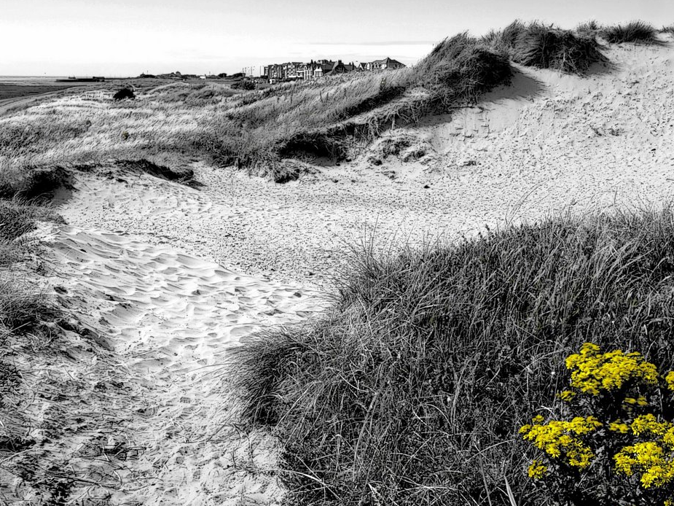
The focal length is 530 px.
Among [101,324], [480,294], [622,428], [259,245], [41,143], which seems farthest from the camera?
[41,143]

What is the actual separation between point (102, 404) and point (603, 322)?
3.62 meters

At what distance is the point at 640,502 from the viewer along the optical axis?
7.82 ft

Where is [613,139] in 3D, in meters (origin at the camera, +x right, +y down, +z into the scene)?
(7.19, -2.94, 13.49)

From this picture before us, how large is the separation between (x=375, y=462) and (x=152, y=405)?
191cm

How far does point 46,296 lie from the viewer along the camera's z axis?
4.77 metres

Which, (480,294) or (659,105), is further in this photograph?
(659,105)

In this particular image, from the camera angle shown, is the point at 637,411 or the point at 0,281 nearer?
the point at 637,411

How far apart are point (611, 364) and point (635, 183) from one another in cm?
1077

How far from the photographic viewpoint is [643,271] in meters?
4.44

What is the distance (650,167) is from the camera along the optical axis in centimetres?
1236

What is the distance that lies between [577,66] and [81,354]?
50.7ft

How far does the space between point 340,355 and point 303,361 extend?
1.16 feet

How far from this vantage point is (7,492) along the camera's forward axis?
109 inches

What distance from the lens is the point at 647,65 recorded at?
1519 cm

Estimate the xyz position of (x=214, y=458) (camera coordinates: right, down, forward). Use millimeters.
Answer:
(-794, 1332, 3424)

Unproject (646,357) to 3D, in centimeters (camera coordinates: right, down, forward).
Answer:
(201, 68, 336)

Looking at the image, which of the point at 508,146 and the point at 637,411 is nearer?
the point at 637,411

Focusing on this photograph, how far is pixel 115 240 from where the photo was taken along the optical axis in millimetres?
7453

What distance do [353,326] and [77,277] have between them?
3243 mm

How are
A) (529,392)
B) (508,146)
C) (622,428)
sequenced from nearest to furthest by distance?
1. (622,428)
2. (529,392)
3. (508,146)

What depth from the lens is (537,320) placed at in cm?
376

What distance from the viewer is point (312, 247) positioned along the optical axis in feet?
28.0
